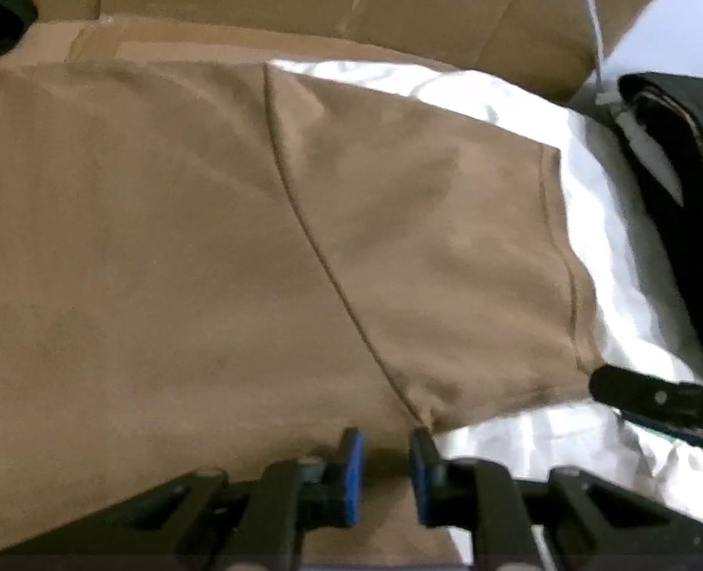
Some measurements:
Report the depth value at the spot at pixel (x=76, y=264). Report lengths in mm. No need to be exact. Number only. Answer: 168
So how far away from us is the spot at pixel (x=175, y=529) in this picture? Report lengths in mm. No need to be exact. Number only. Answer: 67
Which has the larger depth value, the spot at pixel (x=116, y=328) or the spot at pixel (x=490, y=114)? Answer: spot at pixel (x=490, y=114)
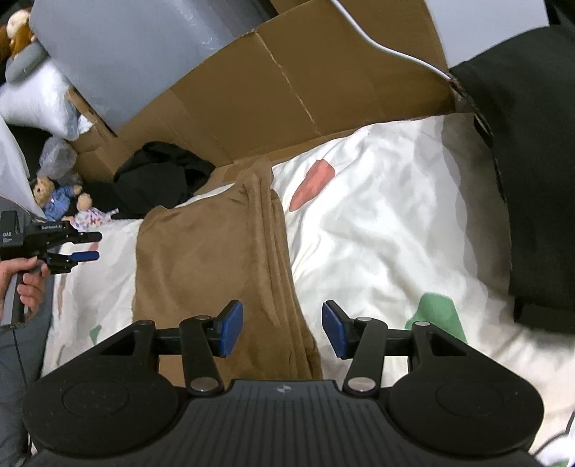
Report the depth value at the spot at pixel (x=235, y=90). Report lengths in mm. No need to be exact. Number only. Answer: 394
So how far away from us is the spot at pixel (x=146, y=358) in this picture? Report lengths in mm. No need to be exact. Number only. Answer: 62
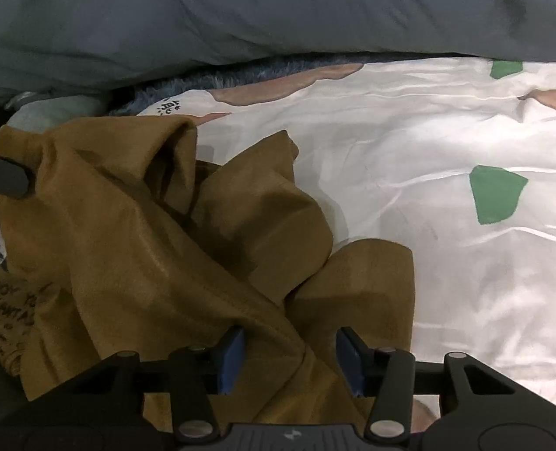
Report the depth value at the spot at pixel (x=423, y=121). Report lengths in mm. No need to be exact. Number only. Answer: 259
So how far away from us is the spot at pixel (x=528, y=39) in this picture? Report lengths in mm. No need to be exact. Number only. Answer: 219
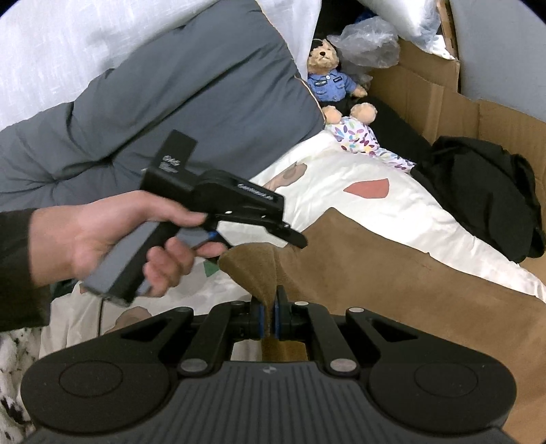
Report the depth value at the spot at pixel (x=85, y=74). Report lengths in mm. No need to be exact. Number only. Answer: 396
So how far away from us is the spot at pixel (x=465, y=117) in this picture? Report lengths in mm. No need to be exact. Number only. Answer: 380
